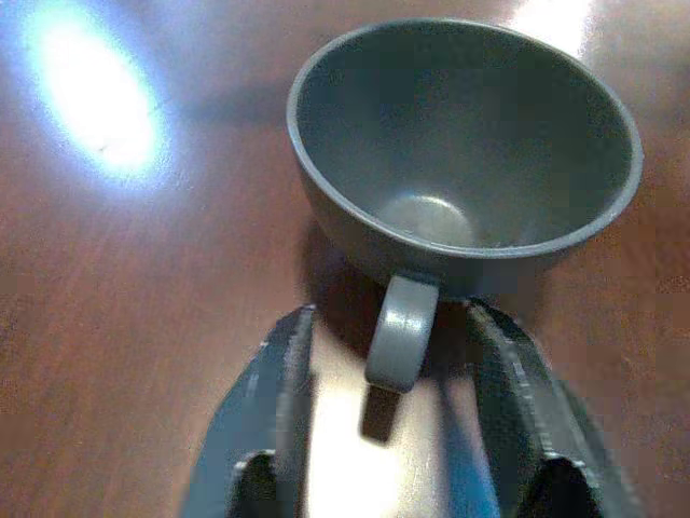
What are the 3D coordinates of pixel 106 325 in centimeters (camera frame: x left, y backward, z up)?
(8.6, -15.4, -2.5)

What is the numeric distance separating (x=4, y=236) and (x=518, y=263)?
19.3 cm

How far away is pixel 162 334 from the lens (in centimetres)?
15.4

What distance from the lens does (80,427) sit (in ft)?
0.440

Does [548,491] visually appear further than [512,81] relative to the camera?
No

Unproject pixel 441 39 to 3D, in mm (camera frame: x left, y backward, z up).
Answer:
(-32, -149, 73)

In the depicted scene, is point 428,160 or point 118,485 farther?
point 428,160

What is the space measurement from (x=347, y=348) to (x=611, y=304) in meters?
0.103

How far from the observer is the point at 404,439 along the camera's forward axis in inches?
5.19

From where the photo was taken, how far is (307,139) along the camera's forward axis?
0.130 m

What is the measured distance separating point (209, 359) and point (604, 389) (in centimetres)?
13.5

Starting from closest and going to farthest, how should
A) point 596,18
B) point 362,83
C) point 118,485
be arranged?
point 118,485 < point 362,83 < point 596,18

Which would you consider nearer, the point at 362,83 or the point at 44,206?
the point at 362,83

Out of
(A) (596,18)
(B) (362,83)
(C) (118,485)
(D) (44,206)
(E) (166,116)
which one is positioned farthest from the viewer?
(A) (596,18)

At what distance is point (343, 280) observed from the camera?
16.6 cm

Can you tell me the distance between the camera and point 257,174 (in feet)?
0.645

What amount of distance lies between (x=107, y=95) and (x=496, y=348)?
0.767ft

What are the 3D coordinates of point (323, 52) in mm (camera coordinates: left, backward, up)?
(7, -127, 59)

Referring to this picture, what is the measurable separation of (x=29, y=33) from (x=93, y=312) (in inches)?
7.93

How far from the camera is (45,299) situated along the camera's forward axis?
0.158 metres

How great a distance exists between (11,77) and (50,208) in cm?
10.5

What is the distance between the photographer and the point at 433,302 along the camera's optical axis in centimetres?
10.5

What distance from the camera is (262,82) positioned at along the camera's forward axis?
0.238 m
